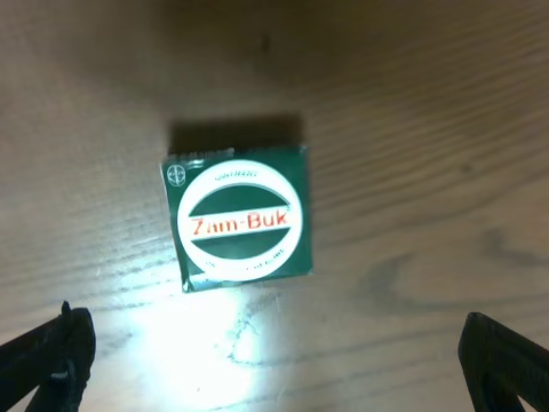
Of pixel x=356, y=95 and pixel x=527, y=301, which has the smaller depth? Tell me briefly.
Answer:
Pixel x=356, y=95.
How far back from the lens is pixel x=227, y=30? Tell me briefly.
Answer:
Pixel x=227, y=30 sits about 169 mm away.
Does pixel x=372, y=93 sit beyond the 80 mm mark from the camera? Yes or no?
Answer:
Yes.
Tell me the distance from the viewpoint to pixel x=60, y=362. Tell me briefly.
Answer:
82 mm or so.
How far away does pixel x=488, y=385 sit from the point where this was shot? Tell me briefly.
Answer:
84 mm from the camera.
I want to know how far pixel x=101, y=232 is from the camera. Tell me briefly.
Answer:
184 mm or so.
